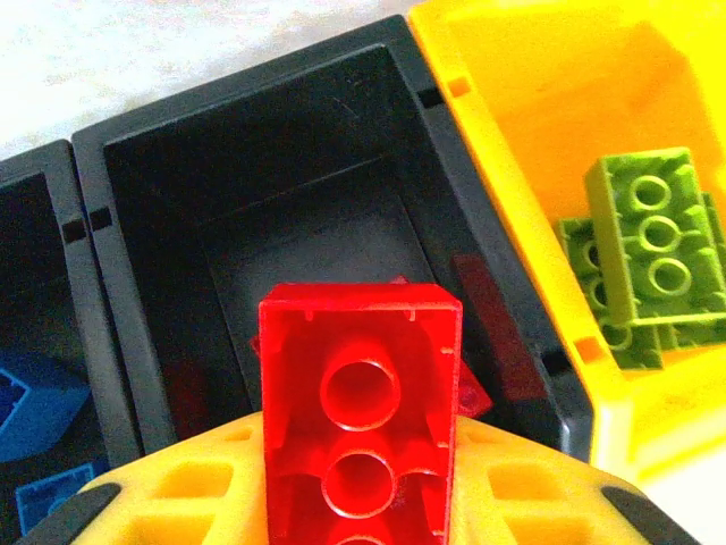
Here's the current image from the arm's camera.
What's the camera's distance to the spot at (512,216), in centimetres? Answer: 13.1
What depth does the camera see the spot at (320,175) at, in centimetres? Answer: 21.7
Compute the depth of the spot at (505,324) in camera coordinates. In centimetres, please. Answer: 13.4
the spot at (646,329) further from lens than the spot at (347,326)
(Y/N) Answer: Y.
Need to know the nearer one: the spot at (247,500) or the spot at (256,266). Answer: spot at (247,500)
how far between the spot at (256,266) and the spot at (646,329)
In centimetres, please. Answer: 16.7
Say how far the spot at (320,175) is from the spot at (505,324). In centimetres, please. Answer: 12.1
